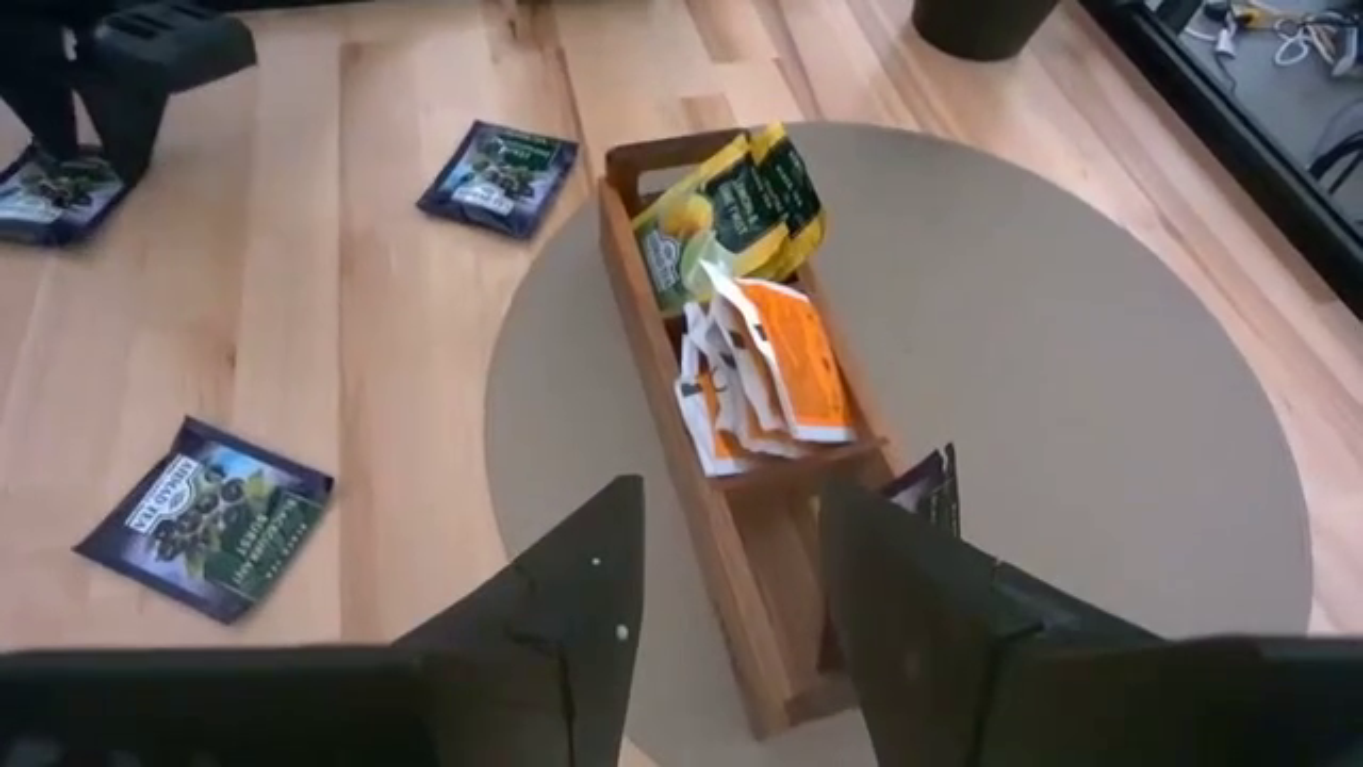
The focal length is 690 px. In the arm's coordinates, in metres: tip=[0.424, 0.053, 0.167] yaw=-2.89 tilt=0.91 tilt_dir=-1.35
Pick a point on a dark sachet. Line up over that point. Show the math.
Dark sachet: pixel (923, 488)
Spot straight below the gripper: (686, 682)
Offset right in the image: about 0.072 m
Offset up in the image: about 0.046 m
Image right, in the arm's axes = (cos(yaw), sin(yaw)) = (cos(-2.89), sin(-2.89)) = (-0.969, -0.249)
Image up, in the arm's axes = (-sin(yaw), cos(yaw)) = (0.249, -0.969)
Move = offset right * image right + offset up * image up = 0.072 * (-0.969, -0.249) + 0.046 * (0.249, -0.969) = (-0.058, -0.063) m
Goal = tip + move = (0.424, 0.053) + (-0.058, -0.063) = (0.366, -0.010) m
Distance to move = sqrt((-0.058)^2 + (-0.063)^2) = 0.086 m
Already lined up (within 0.02 m)? 0.086 >= 0.02, so no
